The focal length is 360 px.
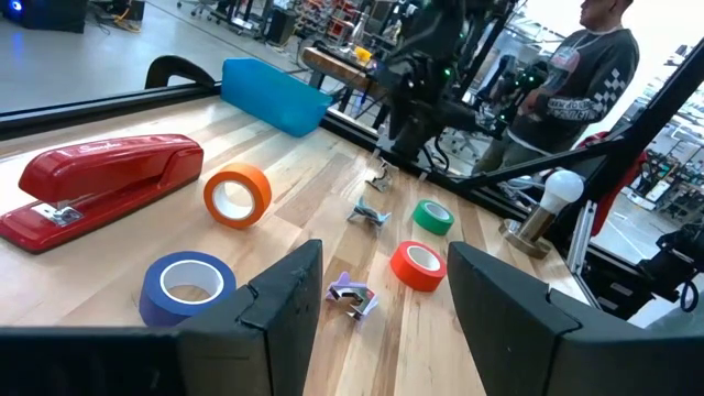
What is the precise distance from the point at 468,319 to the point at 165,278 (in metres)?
0.231

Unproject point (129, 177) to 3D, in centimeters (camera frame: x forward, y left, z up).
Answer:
(30.4, 19.4, 2.0)

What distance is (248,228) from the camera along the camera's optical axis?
373 millimetres

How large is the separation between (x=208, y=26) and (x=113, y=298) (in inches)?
224.84

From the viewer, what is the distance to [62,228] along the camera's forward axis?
261 mm

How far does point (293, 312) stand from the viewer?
71mm

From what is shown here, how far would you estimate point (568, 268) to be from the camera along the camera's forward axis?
67.0cm

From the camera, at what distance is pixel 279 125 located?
645mm

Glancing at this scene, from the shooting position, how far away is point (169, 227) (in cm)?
32.6

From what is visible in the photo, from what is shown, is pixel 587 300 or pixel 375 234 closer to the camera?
pixel 375 234

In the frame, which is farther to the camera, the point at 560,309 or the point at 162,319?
the point at 162,319

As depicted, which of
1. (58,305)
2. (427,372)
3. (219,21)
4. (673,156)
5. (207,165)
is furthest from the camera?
(219,21)

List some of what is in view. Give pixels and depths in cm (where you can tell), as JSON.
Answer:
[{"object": "person", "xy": [594, 77]}, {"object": "stapler", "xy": [100, 182], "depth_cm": 27.7}]

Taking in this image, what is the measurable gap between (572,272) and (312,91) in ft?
1.980

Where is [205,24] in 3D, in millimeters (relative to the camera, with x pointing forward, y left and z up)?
(5056, 2139, 2530)

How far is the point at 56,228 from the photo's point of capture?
259 millimetres

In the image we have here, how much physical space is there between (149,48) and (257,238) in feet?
13.046

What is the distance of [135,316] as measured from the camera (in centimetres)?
24.3
